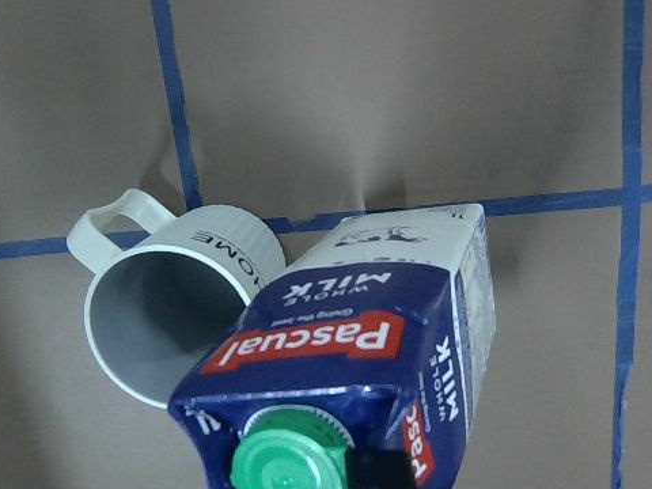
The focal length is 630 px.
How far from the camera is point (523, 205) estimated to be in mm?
349

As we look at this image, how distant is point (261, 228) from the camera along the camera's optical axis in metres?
0.357

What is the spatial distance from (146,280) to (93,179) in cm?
7.7

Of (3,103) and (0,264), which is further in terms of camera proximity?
(0,264)

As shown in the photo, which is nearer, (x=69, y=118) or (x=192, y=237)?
(x=192, y=237)

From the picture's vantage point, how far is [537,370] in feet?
1.237

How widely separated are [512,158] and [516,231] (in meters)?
0.042

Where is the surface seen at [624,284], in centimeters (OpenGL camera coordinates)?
(17.0, -2.3, -35.6)

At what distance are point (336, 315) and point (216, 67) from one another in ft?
0.664

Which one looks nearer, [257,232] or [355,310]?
[355,310]

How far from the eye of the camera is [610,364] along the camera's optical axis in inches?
14.60

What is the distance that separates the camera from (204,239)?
29.6cm

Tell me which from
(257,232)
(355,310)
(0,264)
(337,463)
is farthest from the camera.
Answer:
(0,264)

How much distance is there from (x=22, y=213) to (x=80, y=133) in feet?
0.216

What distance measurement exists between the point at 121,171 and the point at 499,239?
0.223 metres

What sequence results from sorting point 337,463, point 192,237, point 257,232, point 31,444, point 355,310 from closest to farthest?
1. point 337,463
2. point 355,310
3. point 192,237
4. point 257,232
5. point 31,444

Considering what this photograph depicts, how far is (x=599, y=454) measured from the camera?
0.389 meters

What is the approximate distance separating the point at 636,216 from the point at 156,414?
320 mm

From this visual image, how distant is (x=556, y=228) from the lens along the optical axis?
0.351 meters

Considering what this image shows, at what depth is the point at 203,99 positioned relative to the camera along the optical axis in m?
0.353

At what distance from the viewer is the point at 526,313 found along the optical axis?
0.367 metres

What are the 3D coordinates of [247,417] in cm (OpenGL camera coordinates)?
(-2.1, -4.6, -16.6)

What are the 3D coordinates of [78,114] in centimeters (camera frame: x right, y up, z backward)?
(-14.2, 7.5, -36.4)
